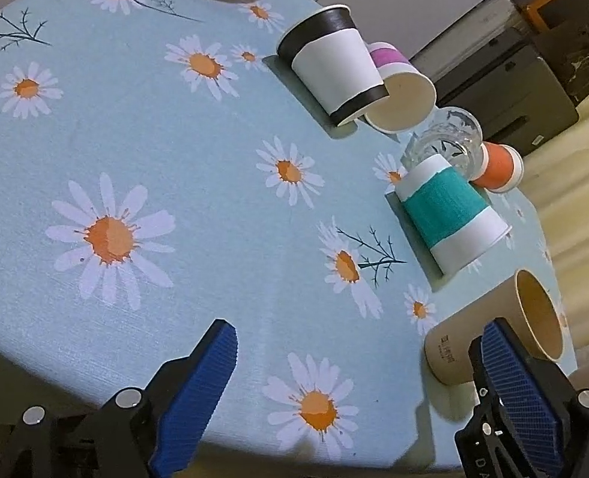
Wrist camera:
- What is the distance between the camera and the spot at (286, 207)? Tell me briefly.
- The spot at (286, 207) lies at roughly 23.9cm from the camera.
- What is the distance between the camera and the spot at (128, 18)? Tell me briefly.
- The spot at (128, 18) lies at roughly 22.1cm from the camera.
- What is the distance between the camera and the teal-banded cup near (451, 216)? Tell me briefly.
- The teal-banded cup near (451, 216) lies at roughly 27.7cm from the camera.
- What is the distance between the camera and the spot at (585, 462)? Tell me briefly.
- The spot at (585, 462) lies at roughly 4.7cm from the camera.
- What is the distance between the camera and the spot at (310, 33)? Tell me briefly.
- The spot at (310, 33) lies at roughly 26.9cm from the camera.
